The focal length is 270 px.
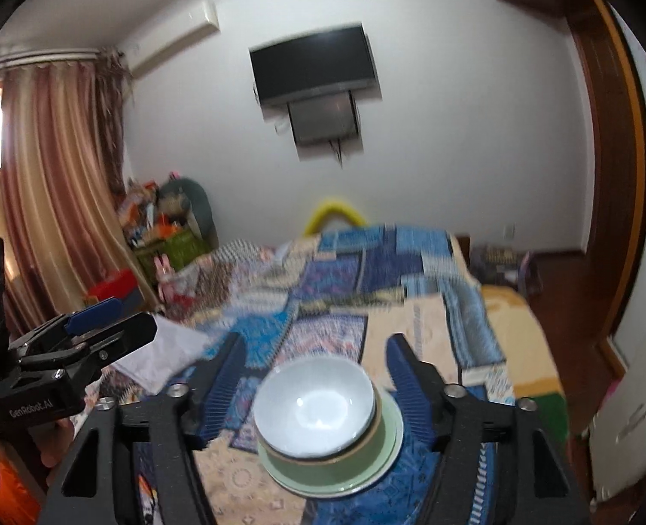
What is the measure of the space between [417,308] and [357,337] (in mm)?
143

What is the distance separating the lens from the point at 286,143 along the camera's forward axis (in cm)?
160.6

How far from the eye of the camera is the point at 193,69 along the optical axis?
4.646ft

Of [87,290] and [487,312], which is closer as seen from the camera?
[487,312]

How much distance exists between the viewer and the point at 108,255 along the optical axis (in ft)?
4.71

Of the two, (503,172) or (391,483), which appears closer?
(391,483)

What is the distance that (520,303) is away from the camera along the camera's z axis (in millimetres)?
428

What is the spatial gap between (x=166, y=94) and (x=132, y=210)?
969 millimetres

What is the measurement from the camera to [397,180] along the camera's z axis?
1.60 m

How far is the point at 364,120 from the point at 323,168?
416 mm

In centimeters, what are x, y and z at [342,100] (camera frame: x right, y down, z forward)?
(12.5, -96.3, 136.4)

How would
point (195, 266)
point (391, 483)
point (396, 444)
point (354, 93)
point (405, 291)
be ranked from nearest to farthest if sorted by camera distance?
point (391, 483) < point (396, 444) < point (405, 291) < point (195, 266) < point (354, 93)

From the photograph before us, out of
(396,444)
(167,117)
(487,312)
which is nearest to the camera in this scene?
(396,444)

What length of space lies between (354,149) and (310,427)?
158.0 centimetres

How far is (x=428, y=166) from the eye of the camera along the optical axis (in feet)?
4.99

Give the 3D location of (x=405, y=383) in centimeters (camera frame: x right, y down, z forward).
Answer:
(3.4, 4.8, 9.5)

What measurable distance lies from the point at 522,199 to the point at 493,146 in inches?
17.46

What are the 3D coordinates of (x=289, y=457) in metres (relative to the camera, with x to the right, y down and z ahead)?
(-0.034, 0.208, 0.227)

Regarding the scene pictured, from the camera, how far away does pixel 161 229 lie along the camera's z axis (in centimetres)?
151.3

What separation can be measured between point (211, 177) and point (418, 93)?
1.54 metres

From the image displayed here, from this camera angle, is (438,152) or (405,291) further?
(438,152)

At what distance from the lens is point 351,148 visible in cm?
155.6

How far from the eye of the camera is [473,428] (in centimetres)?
5.8
